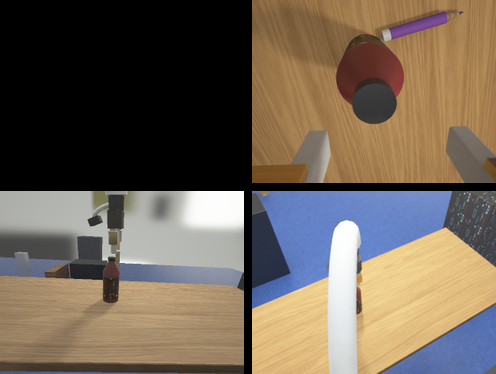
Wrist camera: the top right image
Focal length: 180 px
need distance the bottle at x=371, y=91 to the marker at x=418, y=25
18.1 cm
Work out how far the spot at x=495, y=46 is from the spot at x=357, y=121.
26.5 cm
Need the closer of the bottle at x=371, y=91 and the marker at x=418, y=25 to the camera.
The bottle
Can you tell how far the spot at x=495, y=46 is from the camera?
29.2 cm
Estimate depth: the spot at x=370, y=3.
25.5 cm
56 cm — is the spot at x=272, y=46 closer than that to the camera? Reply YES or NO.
YES
